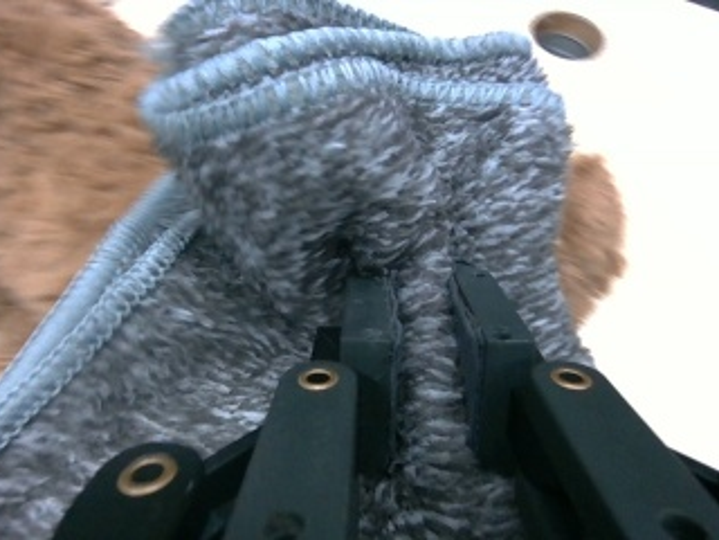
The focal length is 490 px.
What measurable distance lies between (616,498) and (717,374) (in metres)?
0.218

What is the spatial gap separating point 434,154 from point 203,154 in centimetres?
5.1

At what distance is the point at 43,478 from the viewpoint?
0.278ft

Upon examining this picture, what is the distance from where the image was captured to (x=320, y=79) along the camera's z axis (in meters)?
0.084

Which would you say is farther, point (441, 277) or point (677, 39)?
point (677, 39)

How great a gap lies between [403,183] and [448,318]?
1.05 inches

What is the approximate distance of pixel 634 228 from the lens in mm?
252

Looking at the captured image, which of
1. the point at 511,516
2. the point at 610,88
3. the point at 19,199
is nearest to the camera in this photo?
the point at 511,516

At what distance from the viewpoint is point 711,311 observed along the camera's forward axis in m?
0.231

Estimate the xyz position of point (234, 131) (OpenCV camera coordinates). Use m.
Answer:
(-0.021, -0.023, 0.083)

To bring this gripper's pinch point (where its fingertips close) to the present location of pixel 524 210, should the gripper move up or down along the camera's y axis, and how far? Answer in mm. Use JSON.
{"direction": "up", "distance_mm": 21}

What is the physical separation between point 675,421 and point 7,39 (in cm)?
29.7

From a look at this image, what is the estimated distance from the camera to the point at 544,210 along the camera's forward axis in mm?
120

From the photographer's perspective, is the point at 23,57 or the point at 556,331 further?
the point at 23,57

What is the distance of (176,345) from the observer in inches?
3.82

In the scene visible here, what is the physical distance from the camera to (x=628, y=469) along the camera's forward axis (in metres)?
0.052

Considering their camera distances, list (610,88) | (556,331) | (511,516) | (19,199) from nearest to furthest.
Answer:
1. (511,516)
2. (556,331)
3. (19,199)
4. (610,88)

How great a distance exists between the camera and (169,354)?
0.317 feet

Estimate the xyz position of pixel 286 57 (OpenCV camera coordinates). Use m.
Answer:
(-0.013, -0.037, 0.085)

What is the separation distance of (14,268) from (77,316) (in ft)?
0.258

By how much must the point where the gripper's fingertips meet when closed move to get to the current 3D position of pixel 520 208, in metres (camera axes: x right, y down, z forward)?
(0.027, -0.021, 0.004)

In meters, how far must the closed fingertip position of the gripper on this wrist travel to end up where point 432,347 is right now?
0.024

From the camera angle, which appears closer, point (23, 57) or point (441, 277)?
point (441, 277)

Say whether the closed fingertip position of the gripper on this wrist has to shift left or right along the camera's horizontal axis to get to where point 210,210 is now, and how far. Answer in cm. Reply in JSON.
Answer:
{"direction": "left", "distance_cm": 3.9}

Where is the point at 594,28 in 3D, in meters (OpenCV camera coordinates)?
(0.161, -0.166, 0.328)

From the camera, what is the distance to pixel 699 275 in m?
0.240

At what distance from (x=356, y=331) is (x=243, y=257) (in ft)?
0.101
